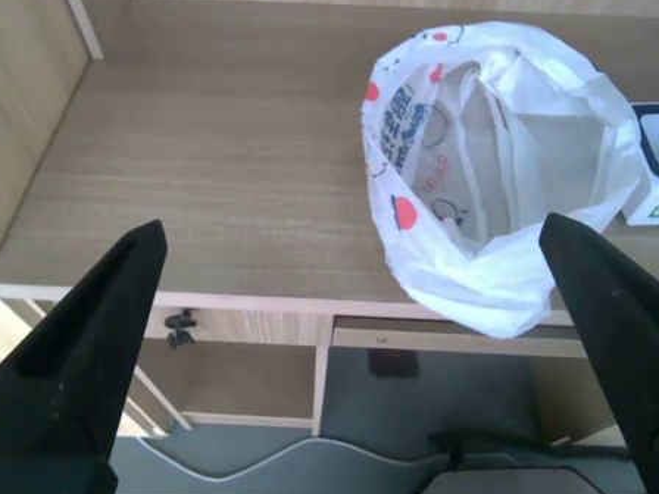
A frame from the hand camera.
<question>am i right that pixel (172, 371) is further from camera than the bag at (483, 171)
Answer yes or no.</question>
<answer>yes</answer>
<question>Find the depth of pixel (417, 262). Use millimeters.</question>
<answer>383</answer>
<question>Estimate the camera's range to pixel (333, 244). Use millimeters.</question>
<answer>451</answer>
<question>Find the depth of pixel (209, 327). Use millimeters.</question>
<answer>499</answer>
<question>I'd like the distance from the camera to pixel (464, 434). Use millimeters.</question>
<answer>1033</answer>
